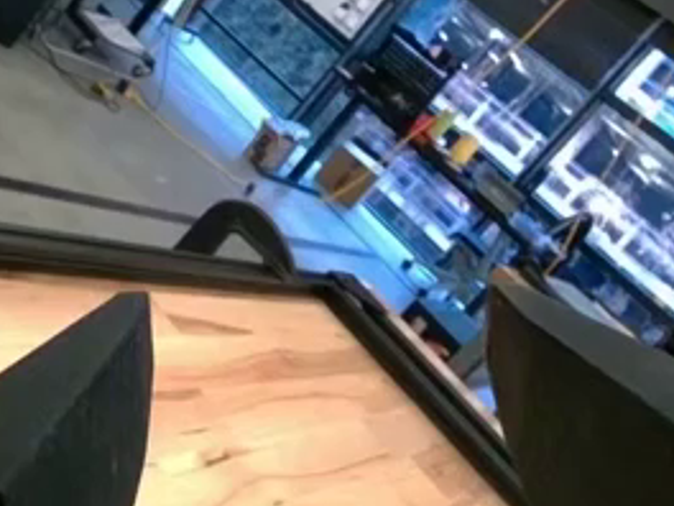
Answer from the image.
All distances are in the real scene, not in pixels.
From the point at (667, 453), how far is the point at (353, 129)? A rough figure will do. Between the point at (667, 453) and the point at (353, 129), the distance is 4.6m.
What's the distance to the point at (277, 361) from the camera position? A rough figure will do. From the viewpoint of this photo, the point at (277, 361) is 0.6m away.
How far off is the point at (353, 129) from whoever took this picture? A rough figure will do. The depth at the point at (353, 129) is 4.7m.
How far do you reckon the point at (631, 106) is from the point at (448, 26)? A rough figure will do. The segment joining the point at (631, 106) and the point at (448, 26) has a length of 1.0m.
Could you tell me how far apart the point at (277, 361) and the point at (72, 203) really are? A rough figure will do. Measured point to point, the point at (277, 361) and the point at (72, 203) are 2.4m apart.
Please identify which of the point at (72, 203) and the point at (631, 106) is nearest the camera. Between the point at (631, 106) and the point at (72, 203), the nearer to the camera turns out to be the point at (72, 203).
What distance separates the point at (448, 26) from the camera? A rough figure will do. The depth of the point at (448, 26) is 4.6m.
